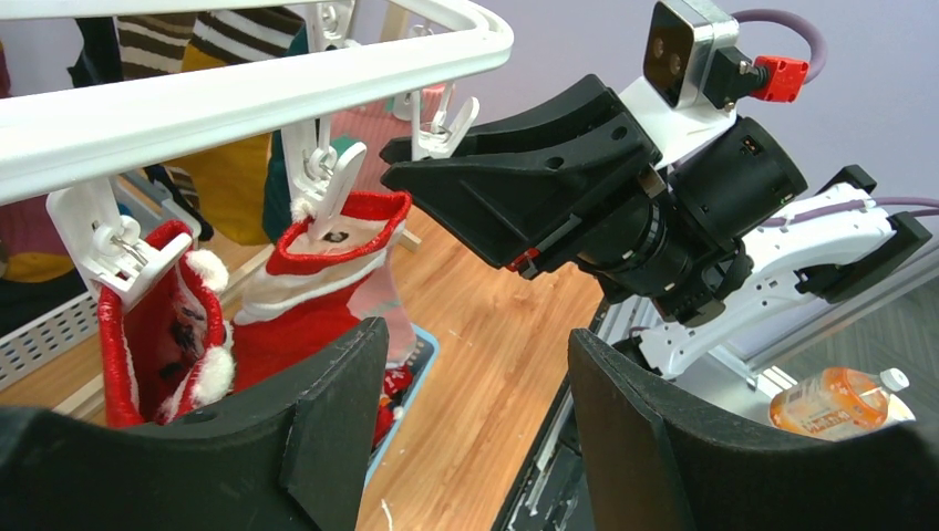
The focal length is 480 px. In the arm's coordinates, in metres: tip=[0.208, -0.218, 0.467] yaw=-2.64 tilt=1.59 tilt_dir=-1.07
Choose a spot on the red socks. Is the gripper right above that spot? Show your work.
Red socks: at (333, 254)
Spot straight below the gripper: below the image
Gap right in the image ≈ -0.050 m
Gap up in the image ≈ 0.051 m
Image right, in the arm's axes = (cos(yaw), sin(yaw)) = (cos(-2.64), sin(-2.64)) = (-0.877, -0.481)
Image up, in the arm's axes = (-sin(yaw), cos(yaw)) = (0.481, -0.877)
Move = gap right * image right + gap up * image up = -0.050 * (-0.877, -0.481) + 0.051 * (0.481, -0.877) = (0.068, -0.021) m
Goal = tip + move = (0.208, -0.218) + (0.068, -0.021) = (0.276, -0.239) m
Length of the move = sqrt(0.068^2 + (-0.021)^2) = 0.071 m
Lined up (within 0.02 m)? 0.071 >= 0.02, so no
